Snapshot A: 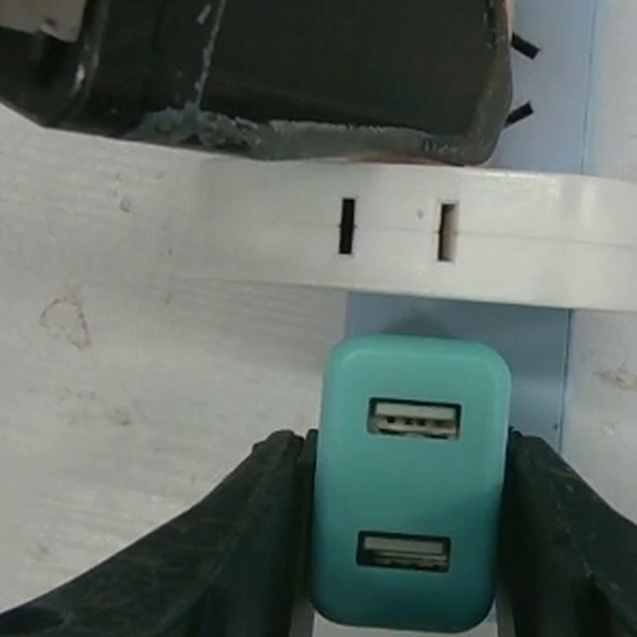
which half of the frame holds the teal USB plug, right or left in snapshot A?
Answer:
Right
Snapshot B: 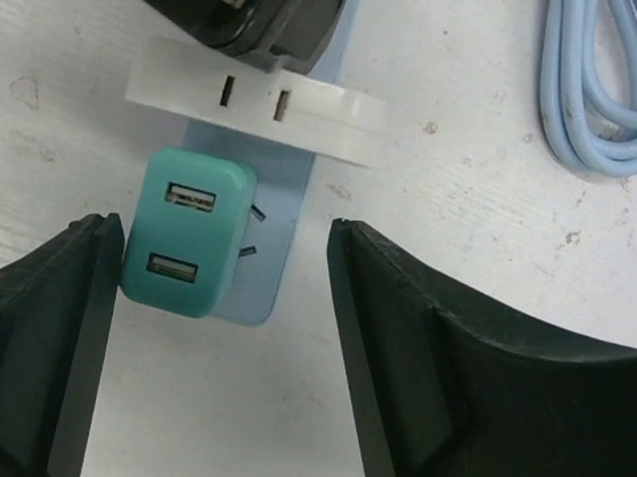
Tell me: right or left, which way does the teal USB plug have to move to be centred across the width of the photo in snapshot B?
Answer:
Right
